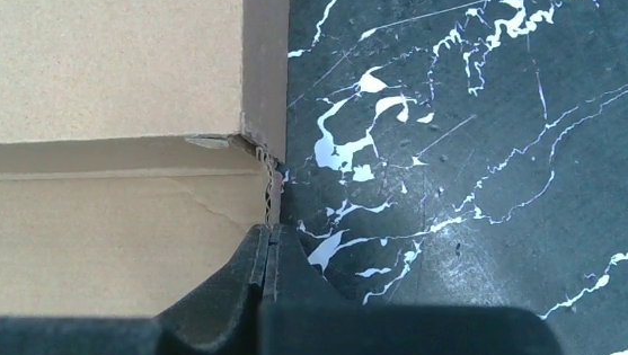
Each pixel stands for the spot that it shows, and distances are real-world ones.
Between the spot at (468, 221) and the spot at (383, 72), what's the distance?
6.3 centimeters.

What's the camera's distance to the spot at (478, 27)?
18.2 centimeters.

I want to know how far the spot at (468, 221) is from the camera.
17.5 centimeters.

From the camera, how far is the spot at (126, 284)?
18.5 centimeters.

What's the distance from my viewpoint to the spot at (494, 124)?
17.7 centimeters.

